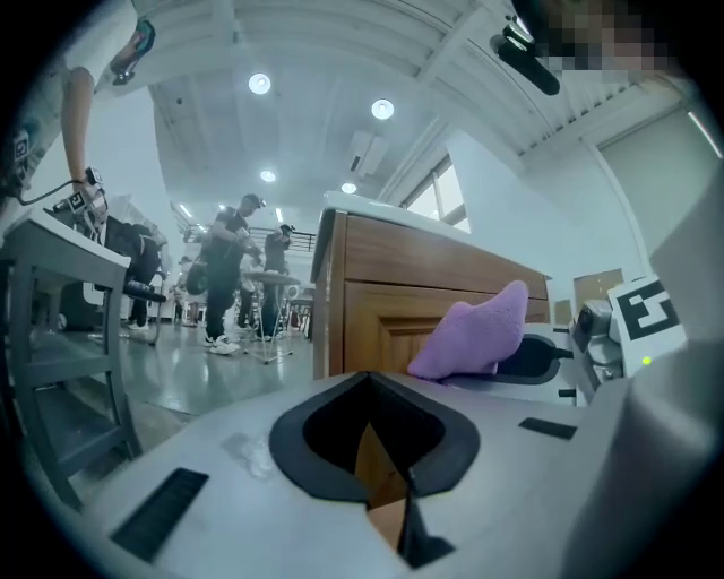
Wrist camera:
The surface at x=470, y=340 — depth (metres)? Estimated at 0.101 m.
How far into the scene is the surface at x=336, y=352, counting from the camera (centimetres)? I'd say 14.5 cm.
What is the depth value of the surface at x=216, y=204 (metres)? The camera is 4.343 m from the surface at x=216, y=204.
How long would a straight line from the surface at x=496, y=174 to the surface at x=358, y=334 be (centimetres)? I get 343.7 cm.
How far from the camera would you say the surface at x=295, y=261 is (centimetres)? Its depth is about 563.0 cm.
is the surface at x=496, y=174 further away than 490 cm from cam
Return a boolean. false
